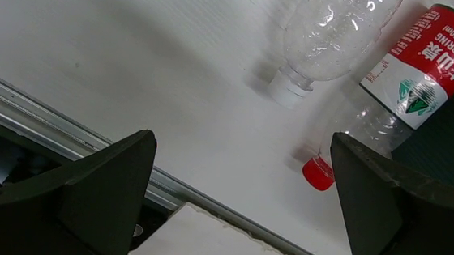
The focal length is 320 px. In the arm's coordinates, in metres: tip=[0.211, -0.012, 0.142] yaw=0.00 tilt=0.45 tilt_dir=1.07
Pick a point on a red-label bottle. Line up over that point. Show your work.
Red-label bottle: at (421, 63)
Spot straight below the gripper: (211, 49)
Gap right in the image ~ 0.158 m
Gap up in the image ~ -0.005 m
Image right, in the arm's axes = (cos(yaw), sin(yaw)) = (cos(0.00), sin(0.00)) = (1.000, 0.000)
Image up, in the arm's axes = (-sin(yaw), cos(yaw)) = (0.000, 1.000)
Move = gap right * image right + gap up * image up = 0.158 * (1.000, 0.000) + (-0.005) * (0.000, 1.000) = (0.158, -0.005) m
Target = tip + move = (0.211, -0.012) + (0.158, -0.005) = (0.369, -0.017) m
Length of the move = sqrt(0.158**2 + (-0.005)**2) = 0.158 m
Lined up already (within 0.02 m)? 0.158 >= 0.02, so no
